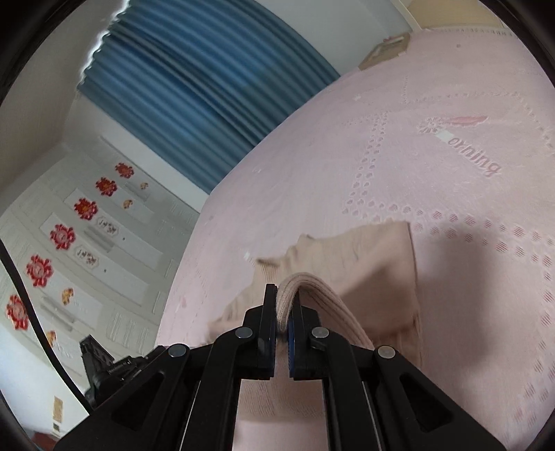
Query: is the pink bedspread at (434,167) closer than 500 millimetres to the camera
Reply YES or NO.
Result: YES
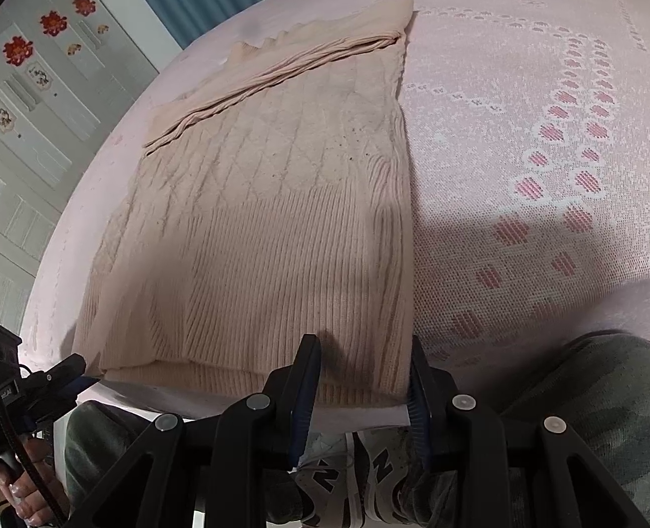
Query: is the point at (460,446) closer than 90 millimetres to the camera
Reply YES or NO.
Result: YES
